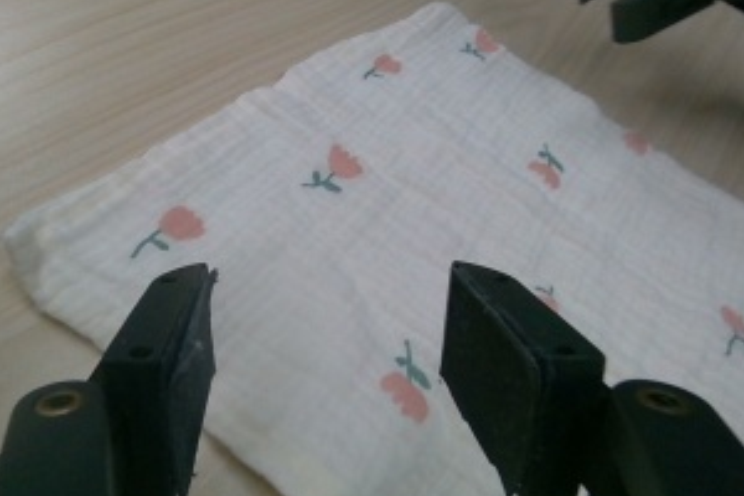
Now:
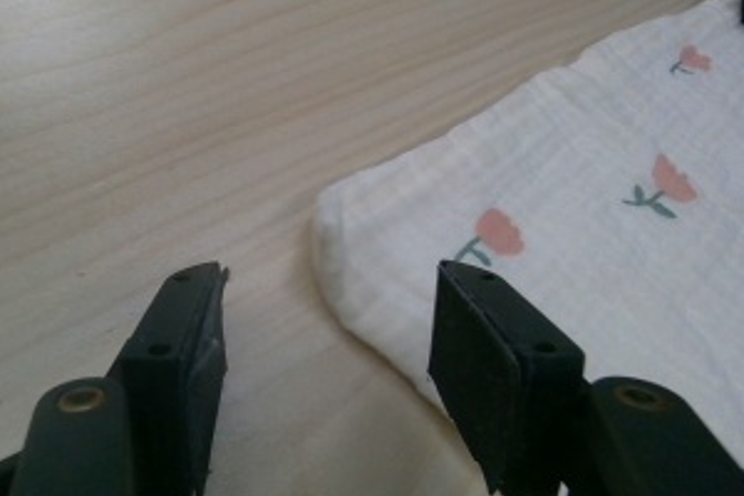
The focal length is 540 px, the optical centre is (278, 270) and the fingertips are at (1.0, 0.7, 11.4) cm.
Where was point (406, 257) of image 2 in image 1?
[98, 253]
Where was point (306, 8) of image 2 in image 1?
[36, 72]
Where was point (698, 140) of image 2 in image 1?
[378, 128]
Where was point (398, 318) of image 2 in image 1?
[80, 297]
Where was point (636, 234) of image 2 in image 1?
[307, 208]
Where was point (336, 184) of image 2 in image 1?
[39, 207]
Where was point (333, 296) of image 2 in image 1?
[30, 288]
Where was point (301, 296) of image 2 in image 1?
[11, 293]
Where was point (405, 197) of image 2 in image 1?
[102, 208]
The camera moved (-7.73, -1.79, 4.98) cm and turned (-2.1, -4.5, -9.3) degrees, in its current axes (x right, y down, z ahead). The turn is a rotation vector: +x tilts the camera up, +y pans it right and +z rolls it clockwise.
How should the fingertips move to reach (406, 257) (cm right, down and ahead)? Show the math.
Match in image 1: (98, 253)
Lens distortion: small
With the camera's turn undone = (98, 253) rotated by (2.1, 4.5, 9.3) degrees = (150, 209)
Disparity in x = 150 − 406 = -256 px
Pixels from centre = 150 − 278 = -128 px
Depth = (focal length × move right − pixels from centre × move ahead) / disparity = (540 × (-7.73) − (-128) × 4.98) / (-256) = (-4174.2 − (-637.44)) / (-256) = -3536.76 / (-256) = 13.8 cm
Right of the camera = (x − centre x) × depth / focal length = (406 − 278) × 13.8 / 540 = 3.3 cm
Down from the camera = (y − centre y) × depth / focal length = (257 − 270) × 13.8 / 540 = -0.3 cm
From the fingertips = (right, down, depth) − fingertips = (3.3, -0.3, 13.8) − (1.0, 0.7, 11.4) = (2.3, -1.0, 2.4) cm
If I closed now, would that point be between the fingertips? no
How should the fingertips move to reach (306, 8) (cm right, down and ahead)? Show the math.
Match in image 1: (36, 72)
Lens distortion: small
With the camera's turn undone = (36, 72) rotated by (2.1, 4.5, 9.3) degrees = (118, 23)
Disparity in x = 118 − 306 = -188 px
Pixels from centre = 118 − 278 = -160 px
Depth = (focal length × move right − pixels from centre × move ahead) / disparity = (540 × (-7.73) − (-160) × 4.98) / (-188) = (-4174.2 − (-796.8)) / (-188) = -3377.4 / (-188) = 18.0 cm
Right of the camera = (x − centre x) × depth / focal length = (306 − 278) × 18.0 / 540 = 0.9 cm
Down from the camera = (y − centre y) × depth / focal length = (8 − 270) × 18.0 / 540 = -8.7 cm
From the fingertips = (right, down, depth) − fingertips = (0.9, -8.7, 18.0) − (1.0, 0.7, 11.4) = (-0.1, -9.4, 6.6) cm
If I closed now, would that point be between the fingertips? no
